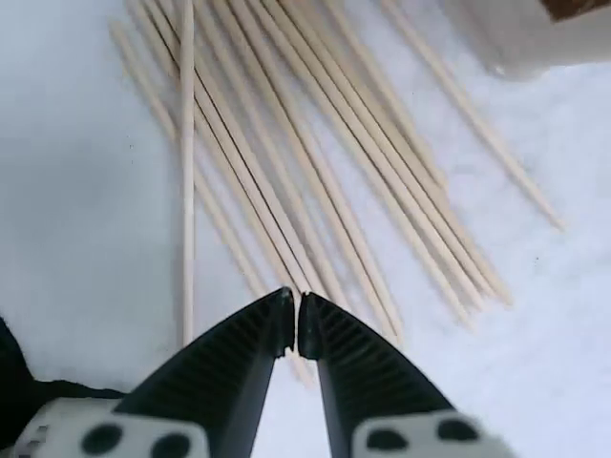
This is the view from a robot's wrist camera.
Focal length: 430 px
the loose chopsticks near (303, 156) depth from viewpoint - 225 millimetres
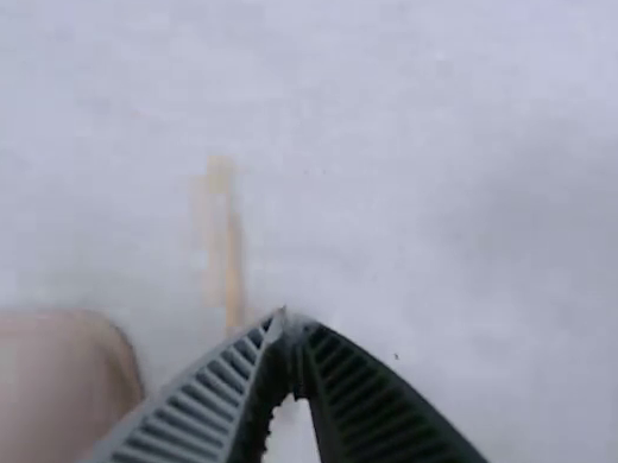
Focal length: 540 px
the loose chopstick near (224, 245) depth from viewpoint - 172 millimetres
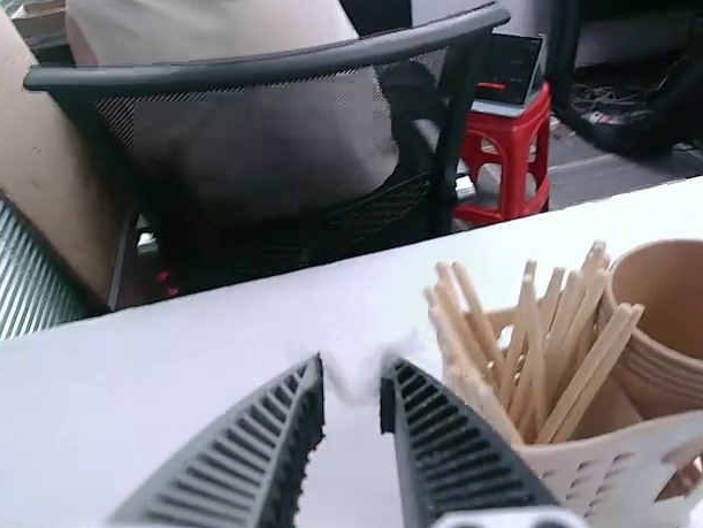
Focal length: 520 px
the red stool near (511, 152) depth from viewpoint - 1446 millimetres
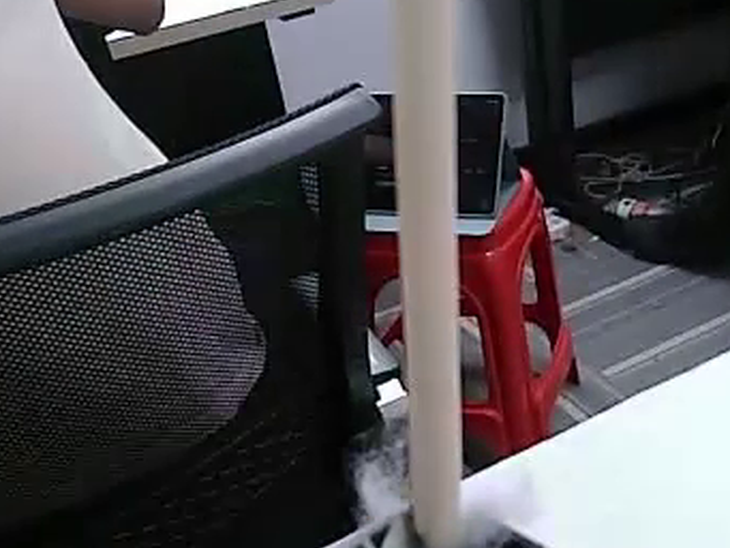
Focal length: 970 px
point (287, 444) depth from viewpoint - 683 millimetres
